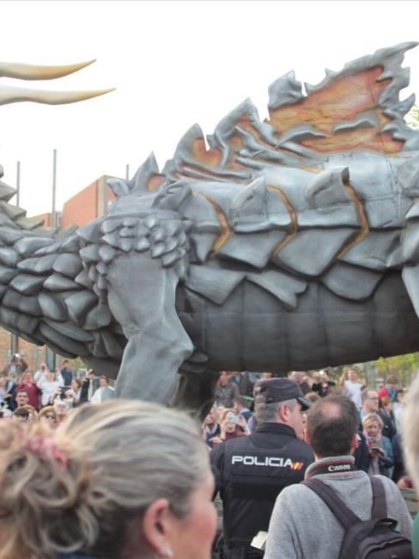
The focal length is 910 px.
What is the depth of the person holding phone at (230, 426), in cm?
704.3
